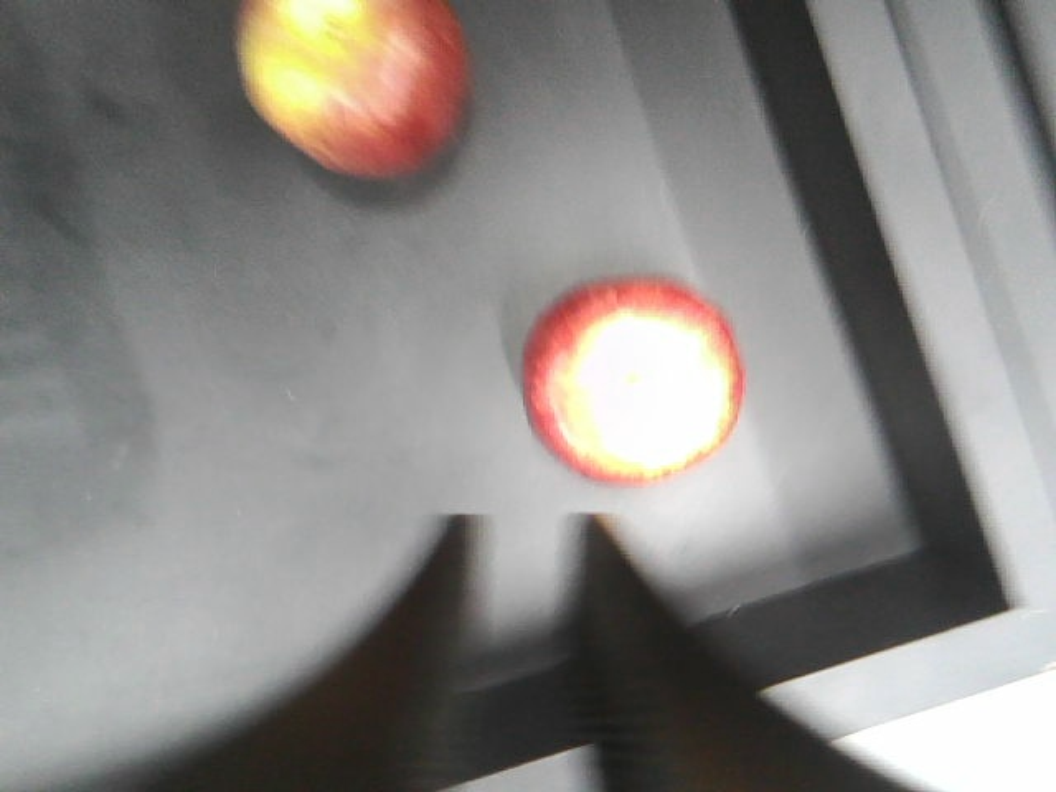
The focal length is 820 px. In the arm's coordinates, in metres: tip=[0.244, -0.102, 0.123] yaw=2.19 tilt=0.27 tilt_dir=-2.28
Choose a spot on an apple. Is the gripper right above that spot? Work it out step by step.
Apple: pixel (360, 81)
Going straight down, the gripper lands at: (553, 409)
Offset right in the picture ~ -0.066 m
Offset up in the picture ~ 0.107 m
Picture right, in the arm's axes = (cos(yaw), sin(yaw)) = (cos(2.19), sin(2.19)) = (-0.580, 0.814)
Picture up, in the arm's axes = (-sin(yaw), cos(yaw)) = (-0.814, -0.580)
Move = offset right * picture right + offset up * picture up = -0.066 * (-0.580, 0.814) + 0.107 * (-0.814, -0.580) = (-0.049, -0.116) m
Target = tip + move = (0.244, -0.102) + (-0.049, -0.116) = (0.195, -0.218) m
Distance to move = sqrt((-0.049)**2 + (-0.116)**2) = 0.126 m
Lined up (within 0.02 m)? 0.126 >= 0.02, so no
